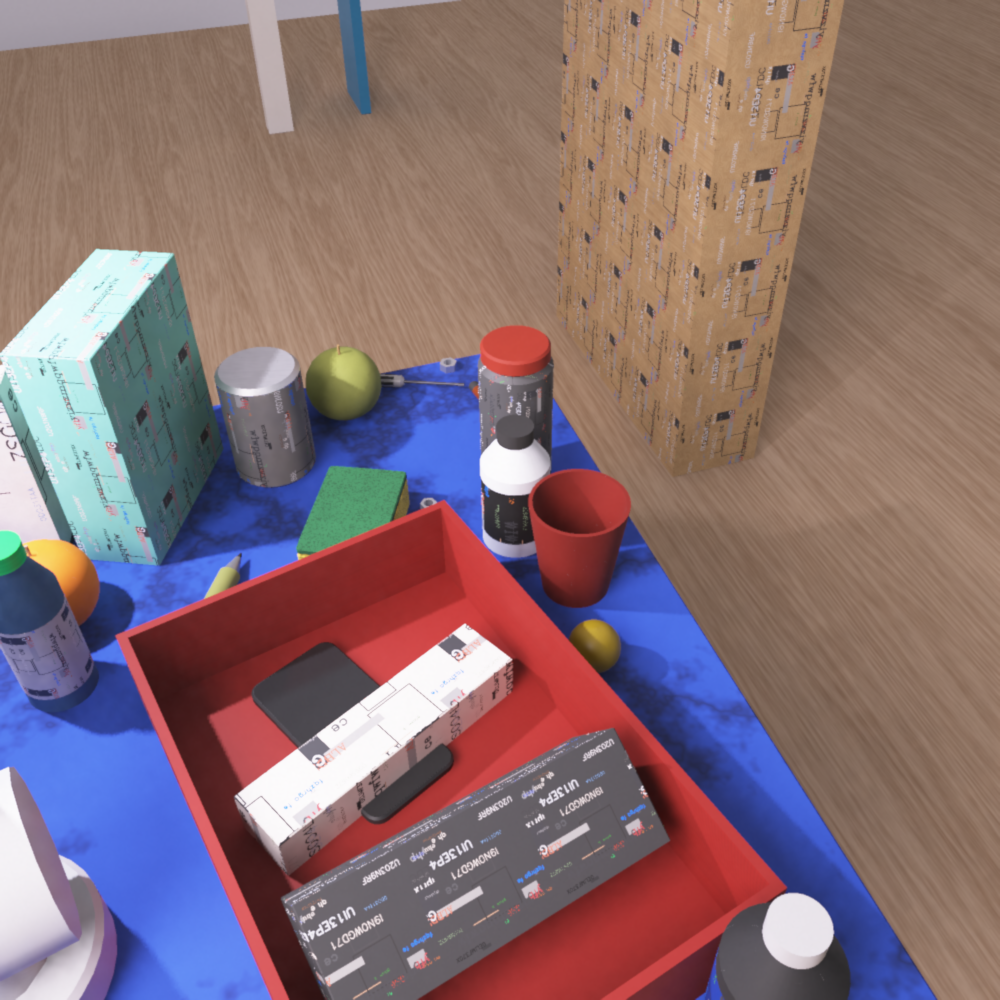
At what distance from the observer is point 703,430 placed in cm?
203.9

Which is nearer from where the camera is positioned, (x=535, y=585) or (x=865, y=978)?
(x=865, y=978)

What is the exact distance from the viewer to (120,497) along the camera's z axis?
2.602 ft

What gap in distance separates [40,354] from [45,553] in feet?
0.496

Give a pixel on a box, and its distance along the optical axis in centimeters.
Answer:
(475, 873), 54.4 centimeters

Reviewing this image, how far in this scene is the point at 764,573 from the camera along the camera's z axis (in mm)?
1888

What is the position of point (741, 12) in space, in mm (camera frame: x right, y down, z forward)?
(363, -734, 1499)

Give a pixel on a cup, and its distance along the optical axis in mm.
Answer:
[578,511], 808 mm

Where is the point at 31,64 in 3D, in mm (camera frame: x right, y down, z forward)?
(-1960, -1821, 4166)

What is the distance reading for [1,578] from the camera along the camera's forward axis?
2.147 feet

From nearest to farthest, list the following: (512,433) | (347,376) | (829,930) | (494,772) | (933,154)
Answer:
(829,930)
(494,772)
(512,433)
(347,376)
(933,154)

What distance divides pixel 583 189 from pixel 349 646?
5.531ft

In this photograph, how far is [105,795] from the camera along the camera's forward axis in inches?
26.67

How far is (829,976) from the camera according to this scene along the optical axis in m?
0.470

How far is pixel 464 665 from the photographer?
705 mm

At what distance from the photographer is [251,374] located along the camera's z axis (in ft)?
2.822

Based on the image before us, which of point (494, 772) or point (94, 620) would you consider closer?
point (494, 772)

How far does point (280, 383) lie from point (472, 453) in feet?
0.646

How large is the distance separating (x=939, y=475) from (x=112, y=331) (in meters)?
1.822
